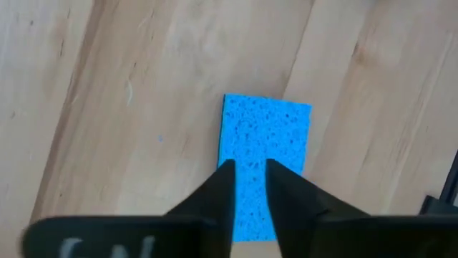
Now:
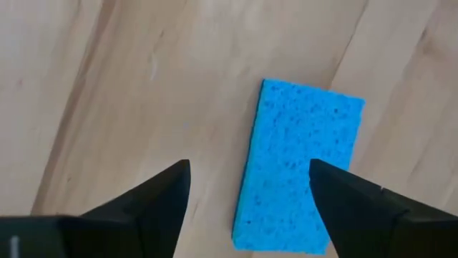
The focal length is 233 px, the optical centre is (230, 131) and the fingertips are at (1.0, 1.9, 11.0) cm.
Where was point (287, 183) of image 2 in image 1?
[252, 180]
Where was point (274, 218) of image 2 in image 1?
[245, 212]
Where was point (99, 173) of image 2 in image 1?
[87, 185]
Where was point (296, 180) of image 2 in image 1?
[260, 177]
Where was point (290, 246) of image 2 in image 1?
[261, 236]
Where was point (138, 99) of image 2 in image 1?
[118, 118]
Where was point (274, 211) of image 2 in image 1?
[244, 205]
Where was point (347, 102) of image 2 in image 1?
[296, 108]
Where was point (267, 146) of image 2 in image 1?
[231, 150]
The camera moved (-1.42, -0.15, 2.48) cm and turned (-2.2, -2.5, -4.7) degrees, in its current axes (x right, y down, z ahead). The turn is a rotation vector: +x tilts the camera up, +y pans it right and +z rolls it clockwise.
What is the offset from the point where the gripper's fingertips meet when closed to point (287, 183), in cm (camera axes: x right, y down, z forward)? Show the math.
In image 1: (252, 180)
Lens distortion: small
Without the rotation = (252, 180) rotated by (2.2, 2.5, 4.7) degrees = (258, 173)
Disparity in x = 258 - 287 = -29 px
Pixels from centre = 258 - 230 = 28 px
Depth = (focal length · move right - pixels from centre · move ahead) / disparity = (233 · (-1.42) - 28 · 2.48) / (-29) = (-330.86 - 69.44) / (-29) = -400.3 / (-29) = 13.8 cm
Right of the camera = (x - centre x) · depth / focal length = (287 - 230) · 13.8 / 233 = 3.4 cm
Down from the camera = (y - centre y) · depth / focal length = (183 - 131) · 13.8 / 233 = 3.1 cm
From the fingertips = (right, down, depth) - fingertips = (3.4, 3.1, 13.8) - (1.0, 1.9, 11.0) = (2.4, 1.2, 2.8) cm
Would the fingertips close on that exact spot? no
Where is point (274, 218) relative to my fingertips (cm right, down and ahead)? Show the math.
In image 1: (245, 212)
Lens distortion: small
Without the rotation = (245, 212) rotated by (2.2, 2.5, 4.7) degrees = (249, 204)
Disparity in x = 249 - 274 = -25 px
Pixels from centre = 249 - 230 = 19 px
Depth = (focal length · move right - pixels from centre · move ahead) / disparity = (233 · (-1.42) - 19 · 2.48) / (-25) = (-330.86 - 47.12) / (-25) = -377.98 / (-25) = 15.1 cm
Right of the camera = (x - centre x) · depth / focal length = (274 - 230) · 15.1 / 233 = 2.9 cm
Down from the camera = (y - centre y) · depth / focal length = (218 - 131) · 15.1 / 233 = 5.6 cm
From the fingertips = (right, down, depth) - fingertips = (2.9, 5.6, 15.1) - (1.0, 1.9, 11.0) = (1.9, 3.7, 4.1) cm
Would the fingertips close on that exact spot? no
